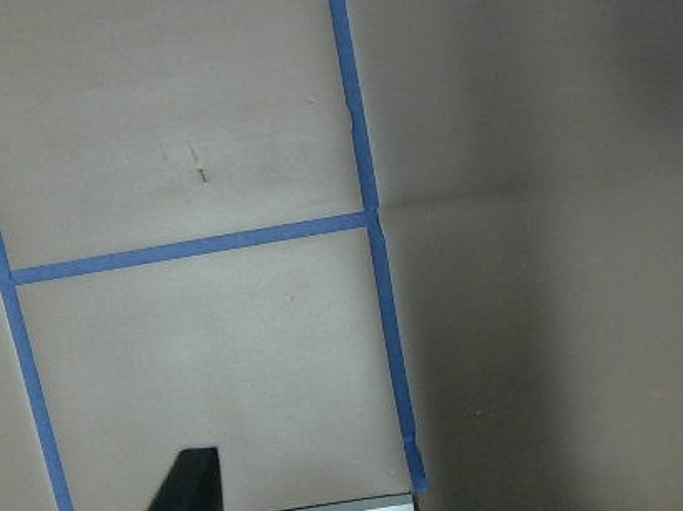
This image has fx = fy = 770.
- true distance the spot at (x=421, y=312) to the spot at (x=87, y=498) (inches): 10.2
- depth at the spot at (x=383, y=22) (inches): 18.1
- the spot at (x=383, y=22) → the spot at (x=499, y=488) length (inches): 12.4
- the spot at (x=499, y=488) z-depth (inches): 20.5
- distance camera to the spot at (x=354, y=397) (inches): 20.2
